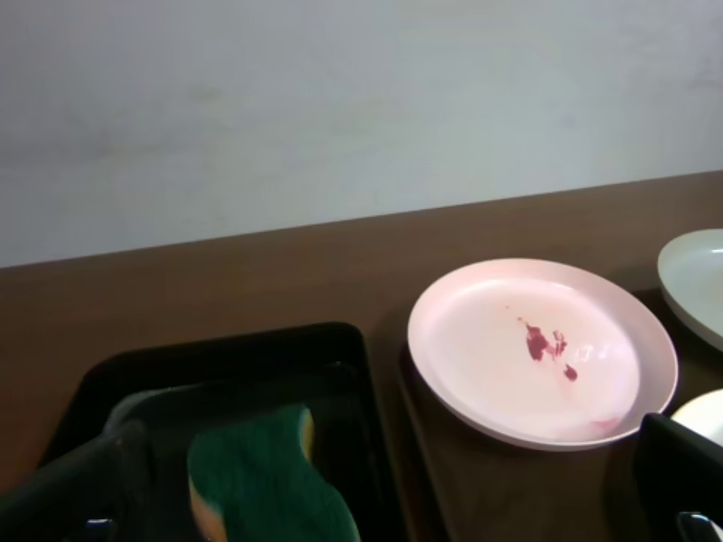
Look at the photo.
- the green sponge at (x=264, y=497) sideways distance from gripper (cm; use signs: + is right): -7
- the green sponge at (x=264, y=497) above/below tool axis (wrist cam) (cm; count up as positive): -14
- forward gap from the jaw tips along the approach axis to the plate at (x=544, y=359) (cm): 22
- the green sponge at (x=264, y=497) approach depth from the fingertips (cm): 10
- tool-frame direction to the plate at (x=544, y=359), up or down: down
